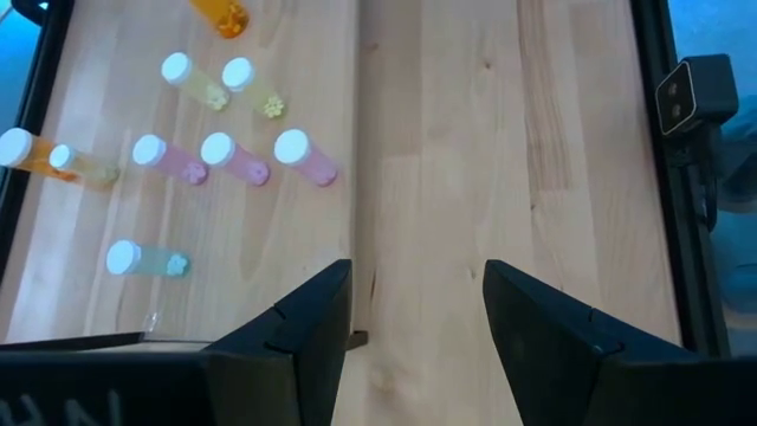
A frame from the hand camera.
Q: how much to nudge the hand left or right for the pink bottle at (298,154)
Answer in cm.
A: Should be 7.0 centimetres to the left.
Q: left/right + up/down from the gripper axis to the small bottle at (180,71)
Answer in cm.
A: Go 18.2 centimetres to the left and 6.1 centimetres up.
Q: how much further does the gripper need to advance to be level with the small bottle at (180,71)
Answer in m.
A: Roughly 0.248 metres ahead of the tips.
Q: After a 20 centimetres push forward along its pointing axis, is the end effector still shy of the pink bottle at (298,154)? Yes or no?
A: no
